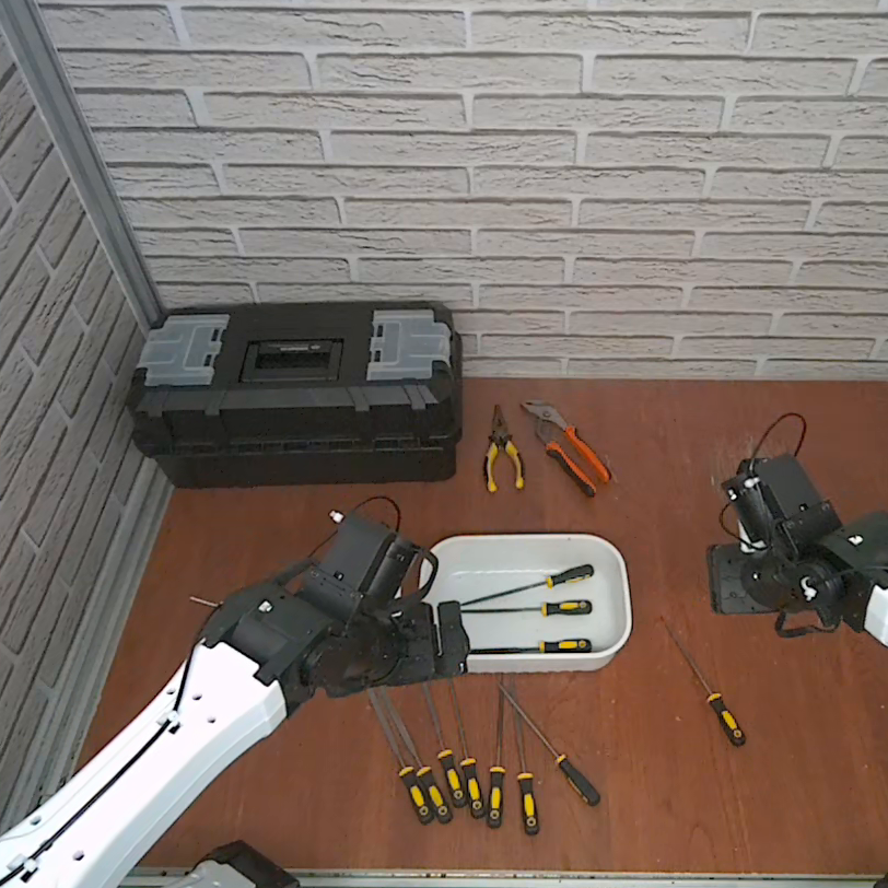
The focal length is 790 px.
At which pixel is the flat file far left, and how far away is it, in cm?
(411, 779), 85.0 cm
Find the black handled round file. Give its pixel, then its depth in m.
(586, 790), 0.840 m
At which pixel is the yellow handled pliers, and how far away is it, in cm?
(499, 439), 114.4 cm
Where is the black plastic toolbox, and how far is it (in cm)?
(369, 389), 97.9 cm
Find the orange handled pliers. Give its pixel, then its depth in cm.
(553, 432), 116.0 cm
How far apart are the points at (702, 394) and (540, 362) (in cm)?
25.7
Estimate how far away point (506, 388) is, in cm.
125.1
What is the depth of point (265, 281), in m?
1.134
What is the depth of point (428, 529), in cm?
106.5
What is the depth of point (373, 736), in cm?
88.4
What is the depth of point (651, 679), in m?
0.929
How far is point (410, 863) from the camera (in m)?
0.803
